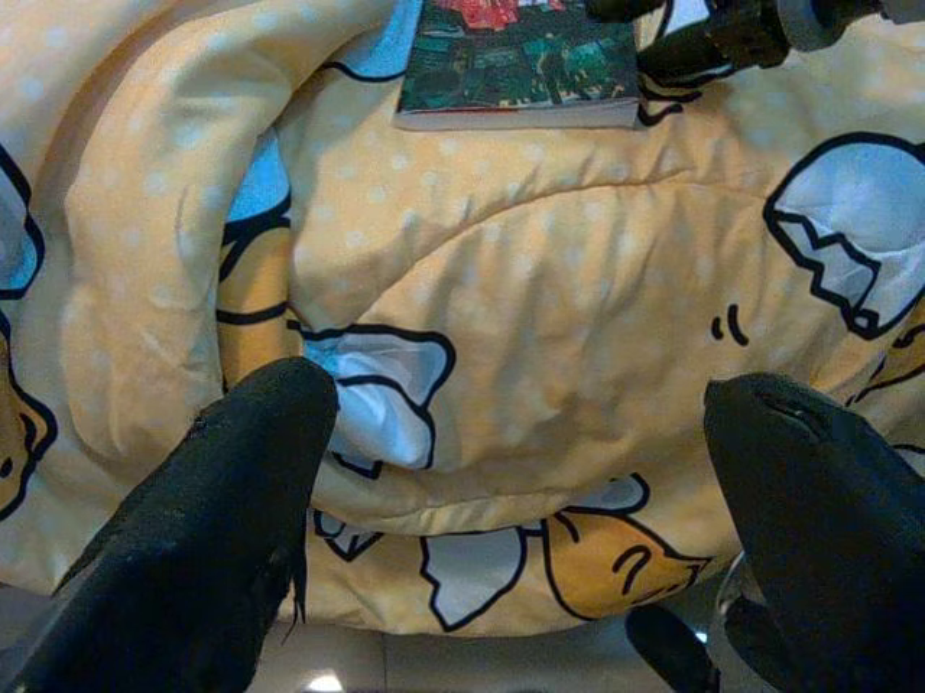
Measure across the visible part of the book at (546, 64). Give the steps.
True size ≈ 12.8 cm
Edge pixels: (408, 64), (635, 64)
Apparent size = 635 - 408 = 227 px
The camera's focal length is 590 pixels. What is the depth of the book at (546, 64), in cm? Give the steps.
Depth = focal length · true size / apparent size = 590 · 12.8 / 227 = 33.3 cm
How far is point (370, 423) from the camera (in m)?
0.336
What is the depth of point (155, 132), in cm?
25.6
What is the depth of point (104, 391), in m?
0.302
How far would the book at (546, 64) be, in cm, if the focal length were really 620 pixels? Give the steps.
Depth = focal length · true size / apparent size = 620 · 12.8 / 227 = 35.0 cm
